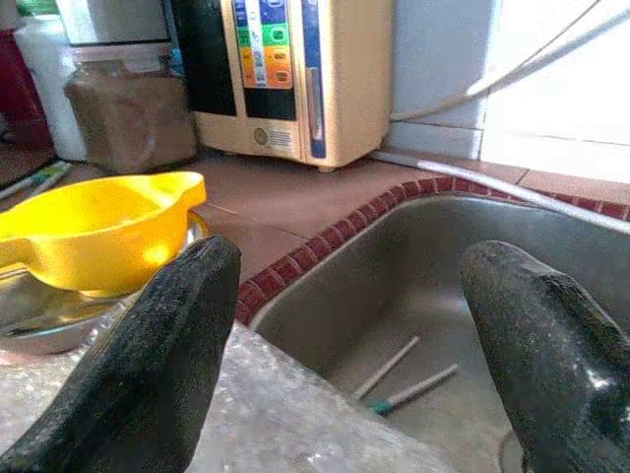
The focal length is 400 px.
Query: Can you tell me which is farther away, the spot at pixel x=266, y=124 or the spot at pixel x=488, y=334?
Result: spot at pixel x=266, y=124
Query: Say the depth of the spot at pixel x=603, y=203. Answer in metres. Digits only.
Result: 0.347
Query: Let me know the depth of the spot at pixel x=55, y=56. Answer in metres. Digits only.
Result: 0.477
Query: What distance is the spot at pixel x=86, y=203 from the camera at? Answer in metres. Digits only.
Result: 0.293
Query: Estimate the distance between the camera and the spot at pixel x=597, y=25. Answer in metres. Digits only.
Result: 0.355
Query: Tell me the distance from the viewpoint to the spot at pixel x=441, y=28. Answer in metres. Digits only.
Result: 0.438
